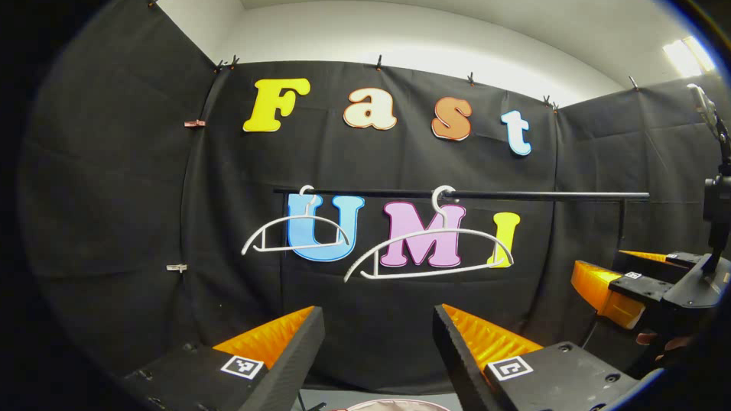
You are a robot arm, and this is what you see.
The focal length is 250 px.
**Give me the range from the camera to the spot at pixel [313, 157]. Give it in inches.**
~39.9 in

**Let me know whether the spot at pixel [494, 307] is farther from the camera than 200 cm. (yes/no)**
no

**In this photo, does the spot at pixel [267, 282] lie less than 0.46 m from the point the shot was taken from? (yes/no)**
no

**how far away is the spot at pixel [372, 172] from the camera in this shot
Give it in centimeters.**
~103.2 cm

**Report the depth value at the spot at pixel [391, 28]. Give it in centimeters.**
~108.6 cm

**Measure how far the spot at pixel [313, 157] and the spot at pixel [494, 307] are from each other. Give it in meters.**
~1.176 m

